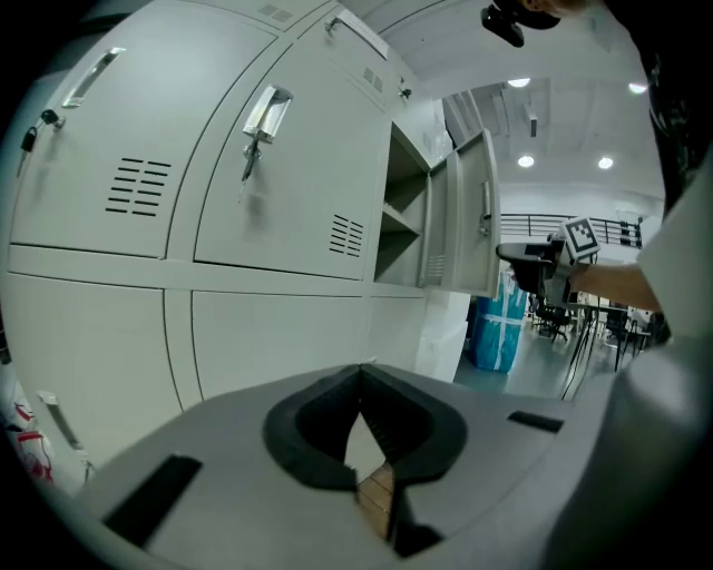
Query: Check whether the camera can see an open door. (yes/no)
Result: yes
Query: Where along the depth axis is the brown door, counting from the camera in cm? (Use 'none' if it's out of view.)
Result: none
